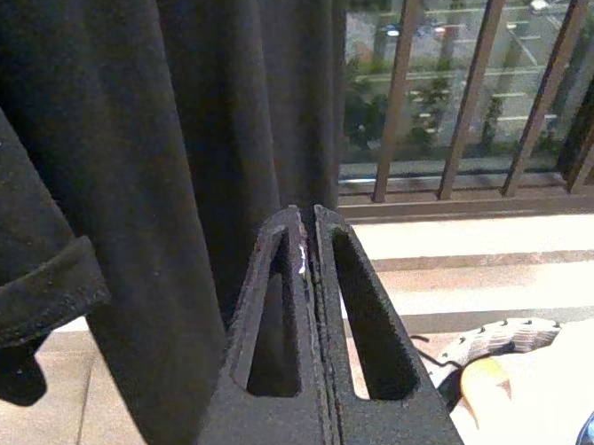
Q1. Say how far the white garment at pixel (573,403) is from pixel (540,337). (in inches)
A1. about 6.6 inches

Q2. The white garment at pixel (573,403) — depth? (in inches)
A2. about 31.6 inches

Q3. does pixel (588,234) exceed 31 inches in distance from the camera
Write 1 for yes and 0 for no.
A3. 1

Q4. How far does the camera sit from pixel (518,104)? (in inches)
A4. about 42.8 inches

